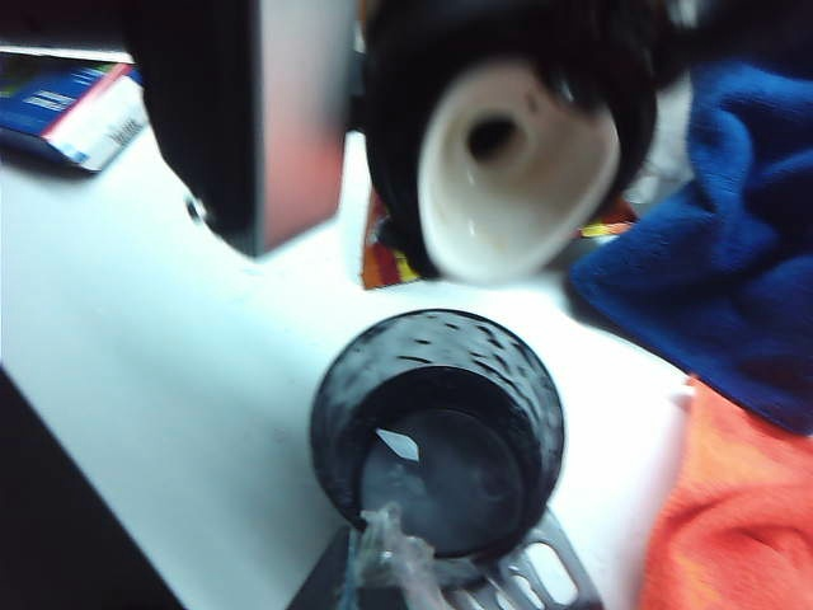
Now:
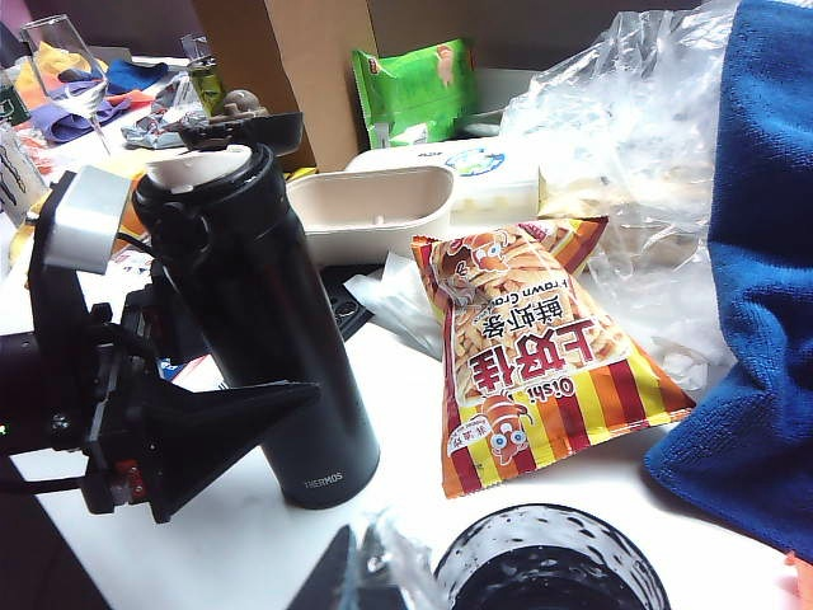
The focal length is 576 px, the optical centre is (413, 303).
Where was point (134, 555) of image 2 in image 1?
[22, 317]
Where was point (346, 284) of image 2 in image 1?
hidden
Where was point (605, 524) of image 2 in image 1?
[515, 337]
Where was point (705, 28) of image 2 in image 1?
out of view
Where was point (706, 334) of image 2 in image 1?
[667, 144]
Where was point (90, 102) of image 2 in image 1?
out of view
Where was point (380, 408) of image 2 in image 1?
hidden
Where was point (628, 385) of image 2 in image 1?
hidden
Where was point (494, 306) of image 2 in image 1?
hidden
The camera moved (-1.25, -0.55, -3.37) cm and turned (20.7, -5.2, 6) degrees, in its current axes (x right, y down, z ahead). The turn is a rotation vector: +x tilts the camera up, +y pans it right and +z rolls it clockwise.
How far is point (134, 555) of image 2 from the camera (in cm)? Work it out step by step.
Match in image 1: (22, 317)
Lens distortion: small
Corrected for the turn = (22, 317) rotated by (-20.7, 5.2, -6) degrees = (79, 570)
Parallax in x = 79 - 134 = -55 px
Pixels from centre = 79 - 413 = -334 px
Depth = (focal length * move right - pixels from centre * move ahead) / parallax = (576 * (-1.25) - (-334) * (-3.37)) / (-55) = (-720 - 1125.58) / (-55) = -1845.58 / (-55) = 33.6 cm
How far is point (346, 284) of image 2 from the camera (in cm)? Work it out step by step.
Match in image 1: hidden, so can't triangulate
Depth ~ 49.7 cm
